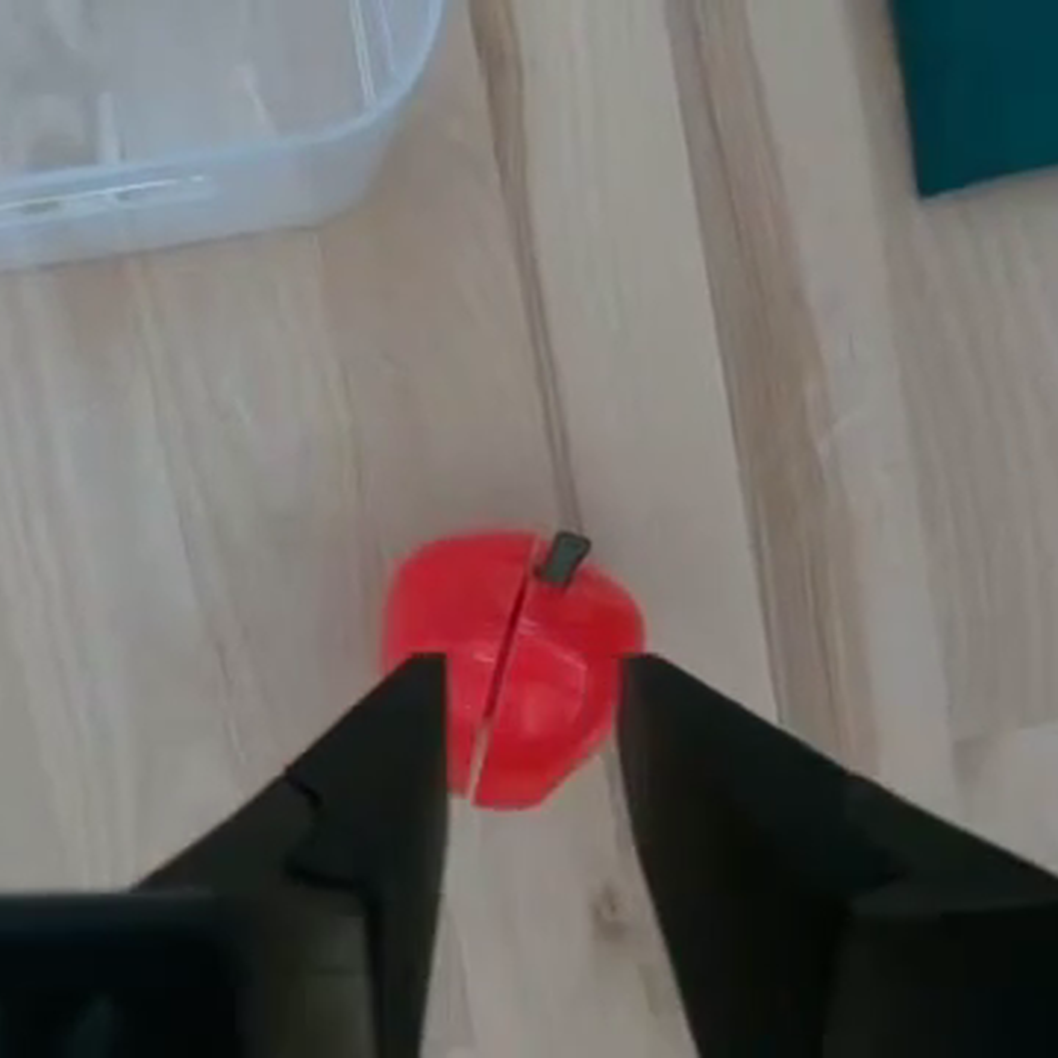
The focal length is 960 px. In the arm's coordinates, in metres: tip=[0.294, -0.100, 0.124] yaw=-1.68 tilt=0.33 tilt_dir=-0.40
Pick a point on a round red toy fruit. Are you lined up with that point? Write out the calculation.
Round red toy fruit: pixel (515, 662)
Where the gripper would land: (468, 622)
Gap right in the image ≈ 0.009 m
Gap up in the image ≈ -0.007 m
Image right, in the arm's axes = (cos(yaw), sin(yaw)) = (cos(-1.68), sin(-1.68)) = (-0.109, -0.994)
Image up, in the arm's axes = (-sin(yaw), cos(yaw)) = (0.994, -0.109)
Move = gap right × image right + gap up × image up = 0.009 × (-0.109, -0.994) + (-0.007) × (0.994, -0.109) = (-0.008, -0.008) m
Goal = tip + move = (0.294, -0.100) + (-0.008, -0.008) = (0.286, -0.108) m
Length of the move = √((-0.008)² + (-0.008)²) = 0.011 m
Lined up (within 0.02 m)? 0.011 < 0.02, so yes
